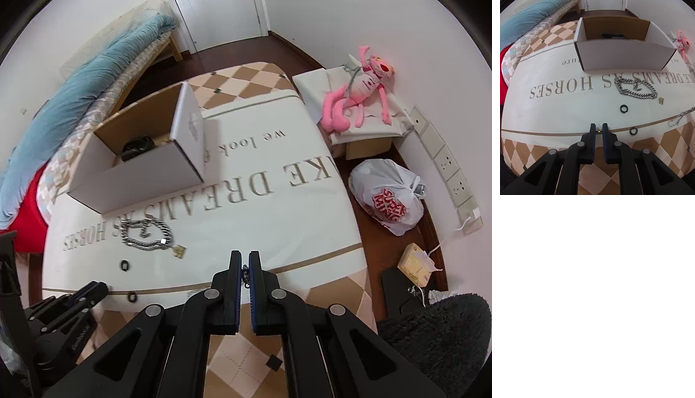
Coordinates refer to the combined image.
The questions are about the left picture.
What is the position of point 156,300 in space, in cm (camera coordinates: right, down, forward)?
(-9.0, 9.4, 16.3)

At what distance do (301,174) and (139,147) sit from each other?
0.244m

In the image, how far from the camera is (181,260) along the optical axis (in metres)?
0.175

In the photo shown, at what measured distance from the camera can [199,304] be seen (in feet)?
0.215

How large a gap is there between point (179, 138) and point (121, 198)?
12.0cm

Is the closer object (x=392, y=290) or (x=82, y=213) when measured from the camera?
(x=82, y=213)

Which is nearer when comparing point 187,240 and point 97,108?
point 187,240

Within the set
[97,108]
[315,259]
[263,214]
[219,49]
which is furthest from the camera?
[219,49]

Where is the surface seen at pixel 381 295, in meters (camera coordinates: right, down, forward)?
(0.457, 0.290, 0.457)

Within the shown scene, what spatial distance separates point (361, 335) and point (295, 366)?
0.027 m

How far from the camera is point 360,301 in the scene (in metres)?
0.127

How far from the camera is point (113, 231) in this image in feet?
0.684

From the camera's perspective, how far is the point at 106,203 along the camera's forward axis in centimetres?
20.5

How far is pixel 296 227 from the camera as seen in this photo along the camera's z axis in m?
0.167

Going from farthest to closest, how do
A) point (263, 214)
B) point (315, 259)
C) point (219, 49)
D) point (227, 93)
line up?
point (219, 49)
point (227, 93)
point (263, 214)
point (315, 259)

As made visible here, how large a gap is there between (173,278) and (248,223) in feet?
0.303

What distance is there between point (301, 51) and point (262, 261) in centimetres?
163.6

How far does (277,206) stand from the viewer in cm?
17.9

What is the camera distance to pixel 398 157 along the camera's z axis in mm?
557

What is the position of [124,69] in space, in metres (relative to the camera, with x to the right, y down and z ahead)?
(-0.611, -0.710, 0.619)

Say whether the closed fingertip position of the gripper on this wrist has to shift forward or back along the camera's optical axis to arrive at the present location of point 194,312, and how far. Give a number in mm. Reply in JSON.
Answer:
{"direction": "back", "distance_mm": 68}

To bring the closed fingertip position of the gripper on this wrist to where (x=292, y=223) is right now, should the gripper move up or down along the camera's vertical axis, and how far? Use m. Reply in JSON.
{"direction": "up", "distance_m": 0.022}

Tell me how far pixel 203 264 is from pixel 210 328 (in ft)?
0.370

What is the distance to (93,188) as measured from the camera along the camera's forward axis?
0.168 m

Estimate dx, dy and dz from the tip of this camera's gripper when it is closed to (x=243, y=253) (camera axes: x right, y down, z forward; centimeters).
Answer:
(-0.2, 0.4, 3.8)

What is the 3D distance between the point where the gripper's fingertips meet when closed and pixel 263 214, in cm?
6.1

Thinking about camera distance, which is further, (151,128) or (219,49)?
(219,49)
